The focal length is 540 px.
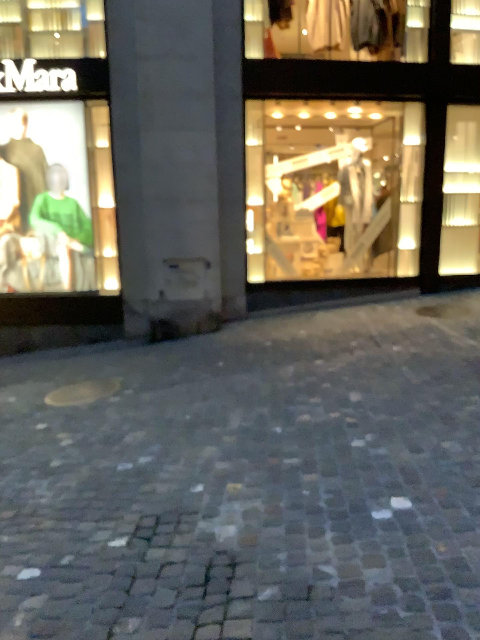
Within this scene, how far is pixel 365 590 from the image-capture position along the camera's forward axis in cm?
197

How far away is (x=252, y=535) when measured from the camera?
7.91 ft

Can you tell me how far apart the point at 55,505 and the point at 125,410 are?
1581mm

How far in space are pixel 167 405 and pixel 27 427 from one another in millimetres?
1116

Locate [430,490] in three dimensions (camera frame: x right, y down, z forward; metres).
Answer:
(0.91, 0.84, 2.59)

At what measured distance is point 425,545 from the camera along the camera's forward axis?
2182mm

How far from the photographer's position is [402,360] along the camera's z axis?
15.9 ft

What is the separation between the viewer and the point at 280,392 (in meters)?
4.45

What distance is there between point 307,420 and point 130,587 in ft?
6.16

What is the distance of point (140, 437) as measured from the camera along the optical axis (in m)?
3.80

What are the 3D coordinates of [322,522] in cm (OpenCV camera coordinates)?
(38, 94, 244)

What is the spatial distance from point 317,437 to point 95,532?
4.83 feet

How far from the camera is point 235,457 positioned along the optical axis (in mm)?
3273

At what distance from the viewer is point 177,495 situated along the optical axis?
9.41 ft

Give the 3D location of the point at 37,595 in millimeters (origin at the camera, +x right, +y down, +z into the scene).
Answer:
(-805, 1128, 2172)

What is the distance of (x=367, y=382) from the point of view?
439 cm

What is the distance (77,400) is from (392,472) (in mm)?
3121

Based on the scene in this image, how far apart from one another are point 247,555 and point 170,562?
33 centimetres
